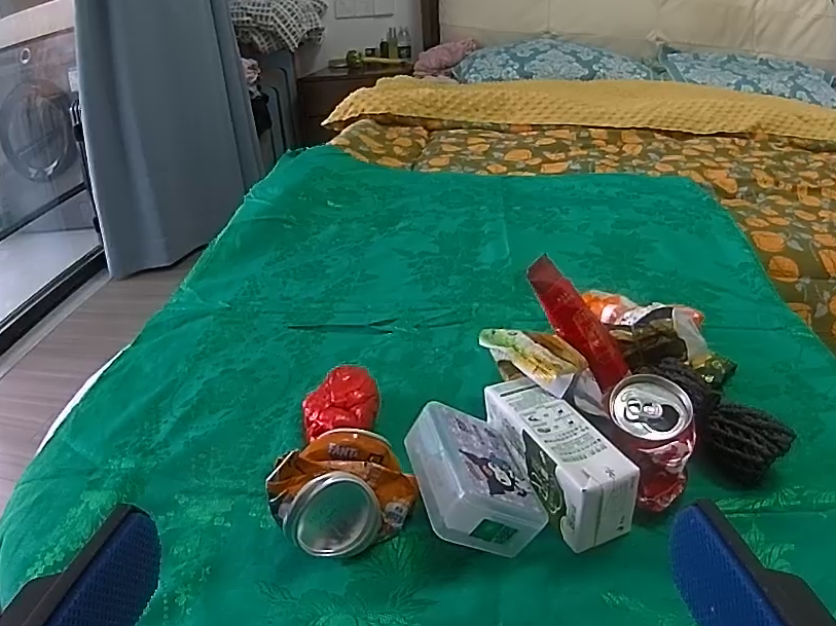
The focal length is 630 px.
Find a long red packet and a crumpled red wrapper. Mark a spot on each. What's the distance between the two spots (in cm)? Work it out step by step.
Long red packet: at (575, 315), depth ≈ 44.2 cm
Crumpled red wrapper: at (340, 399), depth ≈ 42.8 cm
Difference across the image ≈ 17.5 cm
Depth difference = 44.2 − 42.8 = 1.4 cm
Straight-line distance = √(difference across the image² + depth difference²) = √(17.5² + 1.4²) = 17.6 cm
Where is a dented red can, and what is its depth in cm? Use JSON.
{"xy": [655, 432], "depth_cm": 35.3}
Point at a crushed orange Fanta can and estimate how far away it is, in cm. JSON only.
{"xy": [335, 499], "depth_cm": 32.8}
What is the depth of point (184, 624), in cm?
30.1
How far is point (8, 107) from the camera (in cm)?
210.7
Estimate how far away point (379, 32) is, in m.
2.485
